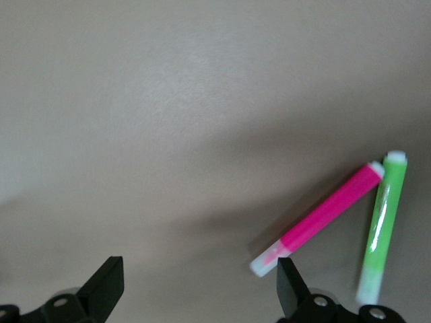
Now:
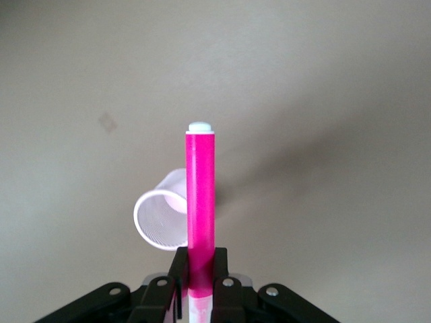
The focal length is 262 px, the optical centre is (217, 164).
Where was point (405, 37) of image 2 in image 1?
[248, 69]
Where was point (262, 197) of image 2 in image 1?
[54, 284]
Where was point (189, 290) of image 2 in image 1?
moved
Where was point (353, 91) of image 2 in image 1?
[174, 144]
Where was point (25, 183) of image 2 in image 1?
out of view
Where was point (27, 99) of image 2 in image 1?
out of view
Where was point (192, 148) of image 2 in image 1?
moved
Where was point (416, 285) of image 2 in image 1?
out of view
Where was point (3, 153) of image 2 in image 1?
out of view
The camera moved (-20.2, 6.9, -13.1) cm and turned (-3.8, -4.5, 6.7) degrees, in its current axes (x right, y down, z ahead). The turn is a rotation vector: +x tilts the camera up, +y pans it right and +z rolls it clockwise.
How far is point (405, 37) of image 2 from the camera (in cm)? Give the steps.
Match in image 1: (248, 69)
Lens distortion: small
Without the rotation = (248, 69) rotated by (3.8, 4.5, -6.7) degrees = (257, 43)
Parallax in x = 257 - 405 = -148 px
Pixels from centre = 257 - 217 = 40 px
Depth = (focal length × move right - pixels from centre × move ahead) / parallax = (262 × (-20.2) - 40 × (-13.1)) / (-148) = (-5292.4 - (-524)) / (-148) = -4768.4 / (-148) = 32.2 cm
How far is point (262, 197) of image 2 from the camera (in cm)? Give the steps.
Match in image 1: (54, 284)
Lens distortion: small
Without the rotation = (54, 284) rotated by (3.8, 4.5, -6.7) degrees = (98, 275)
Parallax in x = 98 - 262 = -164 px
Pixels from centre = 98 - 217 = -119 px
Depth = (focal length × move right - pixels from centre × move ahead) / parallax = (262 × (-20.2) - (-119) × (-13.1)) / (-164) = (-5292.4 - 1558.9) / (-164) = -6851.3 / (-164) = 41.8 cm
